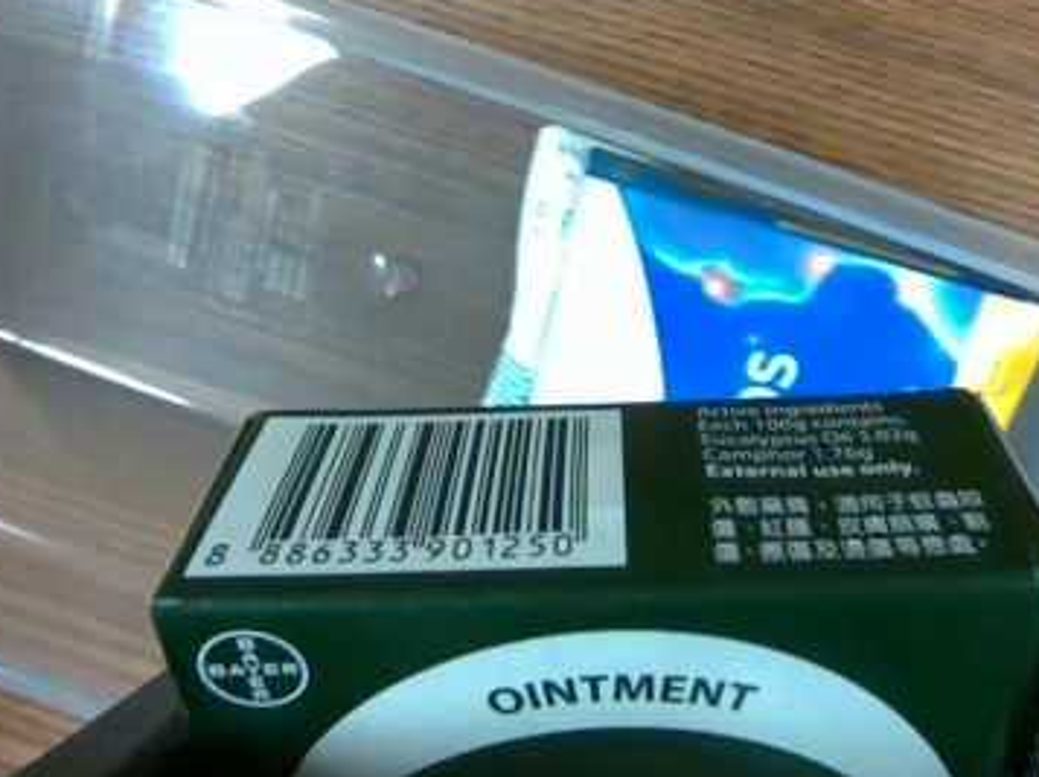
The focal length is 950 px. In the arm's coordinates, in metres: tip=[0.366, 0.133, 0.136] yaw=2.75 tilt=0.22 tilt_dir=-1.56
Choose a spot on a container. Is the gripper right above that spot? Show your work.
Container: at (30, 94)
Where the gripper would land: (644, 645)
Offset right in the image ≈ -0.177 m
Offset up in the image ≈ 0.051 m
Image right, in the arm's axes = (cos(yaw), sin(yaw)) = (cos(2.75), sin(2.75)) = (-0.924, 0.382)
Image up, in the arm's axes = (-sin(yaw), cos(yaw)) = (-0.382, -0.924)
Move = offset right * image right + offset up * image up = -0.177 * (-0.924, 0.382) + 0.051 * (-0.382, -0.924) = (0.144, -0.115) m
Goal = tip + move = (0.366, 0.133) + (0.144, -0.115) = (0.510, 0.018) m
Length of the move = sqrt(0.144^2 + (-0.115)^2) = 0.184 m
Lined up (within 0.02 m)? 0.184 >= 0.02, so no
